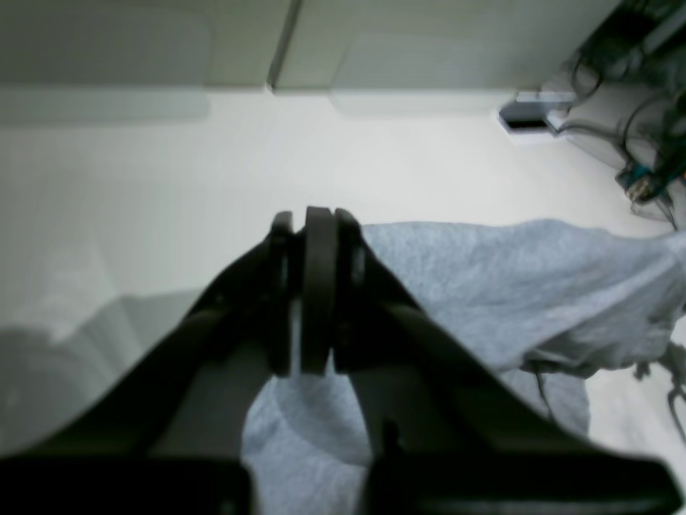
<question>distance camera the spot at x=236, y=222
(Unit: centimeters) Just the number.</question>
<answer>45.7</answer>
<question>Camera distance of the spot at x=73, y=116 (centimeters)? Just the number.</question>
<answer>45.0</answer>
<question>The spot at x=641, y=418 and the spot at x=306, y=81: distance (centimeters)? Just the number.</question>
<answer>69.7</answer>
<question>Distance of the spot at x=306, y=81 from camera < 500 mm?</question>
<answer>No</answer>
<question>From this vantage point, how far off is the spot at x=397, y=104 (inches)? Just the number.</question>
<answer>27.6</answer>
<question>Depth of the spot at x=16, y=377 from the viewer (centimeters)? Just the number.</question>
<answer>30.8</answer>
